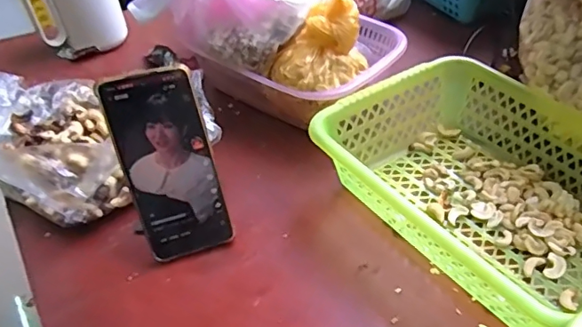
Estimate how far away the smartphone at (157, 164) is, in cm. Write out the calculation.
Opposite edges: (140, 72), (194, 254)
True span across the view ≈ 16.9 cm
Span in the image = √((194 - 140)² + (254 - 72)²) = 190 px
Focal length ≈ 500 px
Depth = focal length · true span / span in the image = 500 · 16.9 / 190 = 44.5 cm
